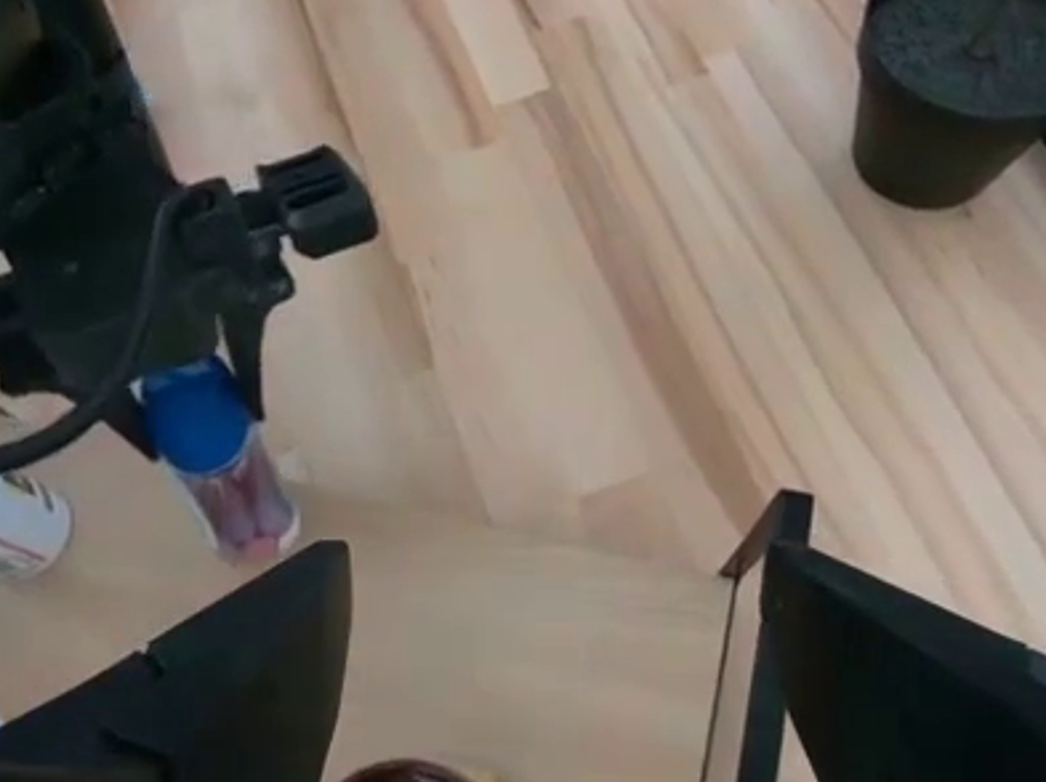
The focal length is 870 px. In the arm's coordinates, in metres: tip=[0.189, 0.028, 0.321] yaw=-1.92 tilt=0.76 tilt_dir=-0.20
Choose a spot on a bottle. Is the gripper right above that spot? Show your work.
Bottle: at (214, 461)
Where the gripper would land: (603, 723)
Gap right in the picture ≈ -0.149 m
Gap up in the picture ≈ 0.093 m
Picture right, in the arm's axes = (cos(yaw), sin(yaw)) = (cos(-1.92), sin(-1.92)) = (-0.342, -0.940)
Picture up, in the arm's axes = (-sin(yaw), cos(yaw)) = (0.940, -0.342)
Move = gap right × picture right + gap up × picture up = -0.149 × (-0.342, -0.940) + 0.093 × (0.940, -0.342) = (0.138, 0.108) m
New position = tip + move = (0.189, 0.028) + (0.138, 0.108) = (0.327, 0.136) m
Length of the move = √(0.138² + 0.108²) = 0.175 m
Lined up (within 0.02 m)? 0.175 ≥ 0.02, so no
